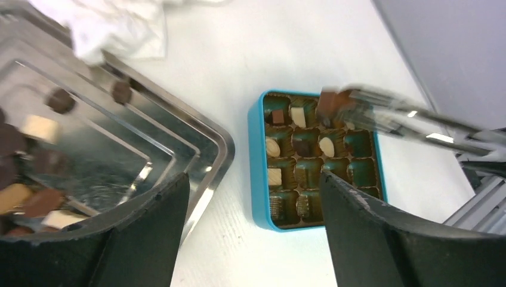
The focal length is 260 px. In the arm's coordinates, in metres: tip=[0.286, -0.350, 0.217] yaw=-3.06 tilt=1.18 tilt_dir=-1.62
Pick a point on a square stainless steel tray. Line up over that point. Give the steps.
Square stainless steel tray: at (139, 142)
Spot straight below the gripper: (207, 199)
Error right in the picture ≈ -0.089 m
Error up in the picture ≈ 0.070 m
Picture right, in the arm's axes = (cos(yaw), sin(yaw)) = (cos(-3.06), sin(-3.06)) = (-0.997, -0.082)
Picture up, in the arm's axes = (-sin(yaw), cos(yaw)) = (0.082, -0.997)
Move = error right * picture right + error up * picture up = -0.089 * (-0.997, -0.082) + 0.070 * (0.082, -0.997) = (0.094, -0.062) m
New position = tip + move = (0.286, -0.350) + (0.094, -0.062) = (0.380, -0.412) m
Length of the move = sqrt(0.094^2 + (-0.062)^2) = 0.113 m
Lined up to begin with (within 0.02 m)? 0.113 >= 0.02, so no
